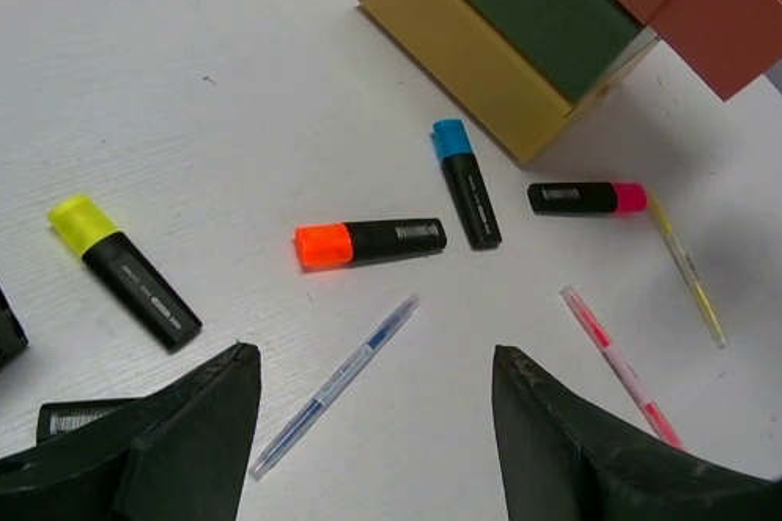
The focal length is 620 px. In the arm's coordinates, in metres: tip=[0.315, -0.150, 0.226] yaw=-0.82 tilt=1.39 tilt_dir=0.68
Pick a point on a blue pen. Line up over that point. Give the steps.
Blue pen: pixel (301, 424)
Going straight down, the gripper lands at: (251, 502)
Gap right in the picture ≈ 0.023 m
Gap up in the picture ≈ 0.044 m
Picture right, in the arm's axes = (cos(yaw), sin(yaw)) = (cos(-0.82), sin(-0.82)) = (0.682, -0.731)
Picture up, in the arm's axes = (-sin(yaw), cos(yaw)) = (0.731, 0.682)
Move = gap right * picture right + gap up * picture up = 0.023 * (0.682, -0.731) + 0.044 * (0.731, 0.682) = (0.048, 0.013) m
Goal = tip + move = (0.315, -0.150) + (0.048, 0.013) = (0.363, -0.137) m
Distance to move = sqrt(0.048^2 + 0.013^2) = 0.050 m
Already lined up (within 0.02 m)? 0.050 >= 0.02, so no
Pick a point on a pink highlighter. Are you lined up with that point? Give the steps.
Pink highlighter: pixel (590, 197)
Going straight down, the gripper lands at: (251, 502)
Gap right in the picture ≈ 0.238 m
Gap up in the picture ≈ 0.243 m
Picture right, in the arm's axes = (cos(yaw), sin(yaw)) = (cos(-0.82), sin(-0.82)) = (0.682, -0.731)
Picture up, in the arm's axes = (-sin(yaw), cos(yaw)) = (0.731, 0.682)
Move = gap right * picture right + gap up * picture up = 0.238 * (0.682, -0.731) + 0.243 * (0.731, 0.682) = (0.340, -0.008) m
Goal = tip + move = (0.315, -0.150) + (0.340, -0.008) = (0.655, -0.158) m
Distance to move = sqrt(0.340^2 + (-0.008)^2) = 0.340 m
Lined up (within 0.02 m)? 0.340 >= 0.02, so no
